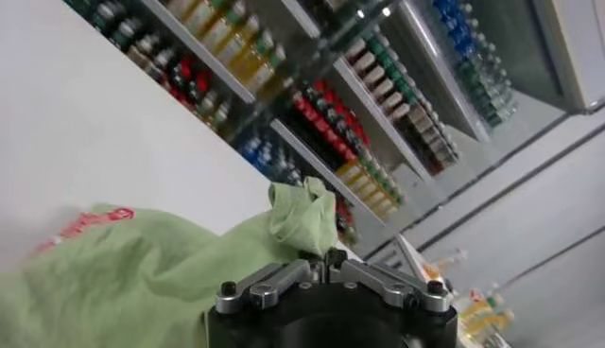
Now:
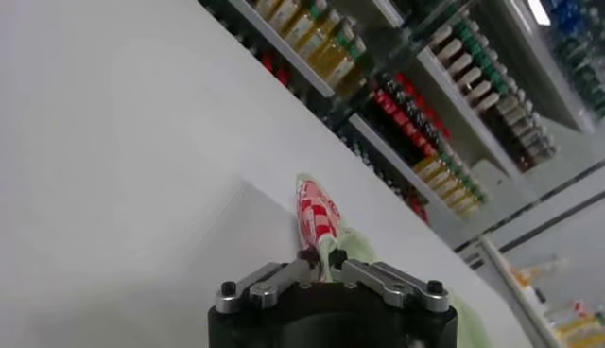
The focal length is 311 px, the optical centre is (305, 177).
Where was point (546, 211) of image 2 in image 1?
[455, 210]
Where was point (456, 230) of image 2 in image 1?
[377, 230]
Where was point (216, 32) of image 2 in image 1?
[86, 36]
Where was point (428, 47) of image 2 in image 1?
[344, 57]
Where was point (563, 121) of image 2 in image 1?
[464, 130]
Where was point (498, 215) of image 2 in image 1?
[414, 214]
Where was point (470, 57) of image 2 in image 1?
[382, 69]
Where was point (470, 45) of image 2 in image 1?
[382, 59]
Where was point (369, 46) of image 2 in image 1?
[288, 54]
